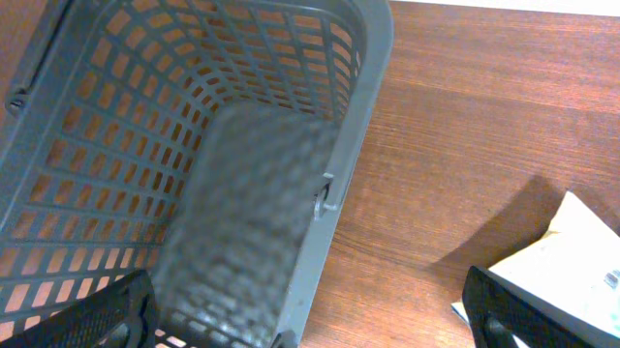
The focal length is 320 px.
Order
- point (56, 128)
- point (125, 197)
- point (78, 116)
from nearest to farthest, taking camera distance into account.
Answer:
point (56, 128), point (78, 116), point (125, 197)

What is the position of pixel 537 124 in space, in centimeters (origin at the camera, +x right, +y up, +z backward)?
(32.1, 7.1, -44.0)

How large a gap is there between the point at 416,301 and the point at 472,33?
41.3 cm

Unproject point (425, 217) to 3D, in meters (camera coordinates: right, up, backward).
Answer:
(0.164, -0.062, -0.445)

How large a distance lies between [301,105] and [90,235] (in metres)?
0.317

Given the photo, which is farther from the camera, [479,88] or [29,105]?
[479,88]

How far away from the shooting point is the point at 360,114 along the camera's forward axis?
0.200 meters

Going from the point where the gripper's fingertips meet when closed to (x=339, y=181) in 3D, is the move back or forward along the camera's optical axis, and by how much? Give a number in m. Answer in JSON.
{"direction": "forward", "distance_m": 0.095}

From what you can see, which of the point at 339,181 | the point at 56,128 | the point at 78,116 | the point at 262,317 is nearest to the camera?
the point at 339,181

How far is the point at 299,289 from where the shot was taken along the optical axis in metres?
0.182

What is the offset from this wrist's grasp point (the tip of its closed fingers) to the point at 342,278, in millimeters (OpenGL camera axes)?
(48, -116, -355)

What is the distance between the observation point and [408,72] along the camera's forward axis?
1.631 feet

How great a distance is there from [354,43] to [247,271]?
1.122 ft

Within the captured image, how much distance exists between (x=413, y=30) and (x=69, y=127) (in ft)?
1.614

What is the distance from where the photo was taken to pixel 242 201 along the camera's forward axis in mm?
479

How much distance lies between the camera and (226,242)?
470mm

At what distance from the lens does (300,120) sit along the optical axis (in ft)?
1.595

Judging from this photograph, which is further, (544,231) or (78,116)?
(544,231)

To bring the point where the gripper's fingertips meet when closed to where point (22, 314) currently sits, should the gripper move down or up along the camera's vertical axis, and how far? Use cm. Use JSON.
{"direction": "down", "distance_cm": 10.6}

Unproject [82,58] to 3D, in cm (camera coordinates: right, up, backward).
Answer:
(-22.0, 11.3, -30.2)

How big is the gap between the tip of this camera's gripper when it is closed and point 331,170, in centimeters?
10.5

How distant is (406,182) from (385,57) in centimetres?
28.1

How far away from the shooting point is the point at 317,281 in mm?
182

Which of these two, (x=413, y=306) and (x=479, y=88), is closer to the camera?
(x=413, y=306)

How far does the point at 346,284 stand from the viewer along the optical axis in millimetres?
448

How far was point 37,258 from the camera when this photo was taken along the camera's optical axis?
1.055ft

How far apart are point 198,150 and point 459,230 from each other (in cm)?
40.9
